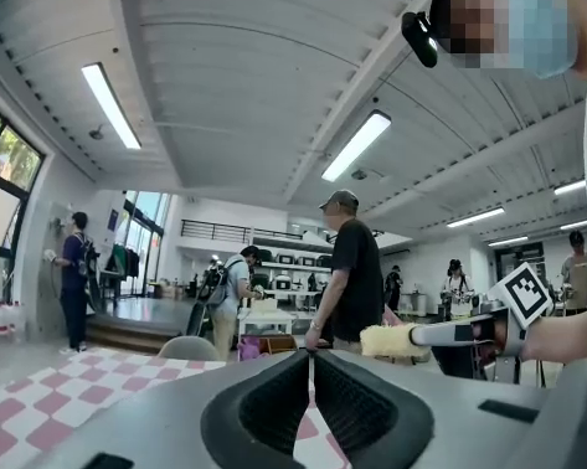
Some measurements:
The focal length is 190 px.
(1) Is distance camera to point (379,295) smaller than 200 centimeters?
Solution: Yes
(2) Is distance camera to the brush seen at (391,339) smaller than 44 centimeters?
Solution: Yes
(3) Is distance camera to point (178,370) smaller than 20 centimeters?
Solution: No
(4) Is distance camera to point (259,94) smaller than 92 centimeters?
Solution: No
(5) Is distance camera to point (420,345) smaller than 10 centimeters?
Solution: No
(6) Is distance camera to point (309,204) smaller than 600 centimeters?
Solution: Yes
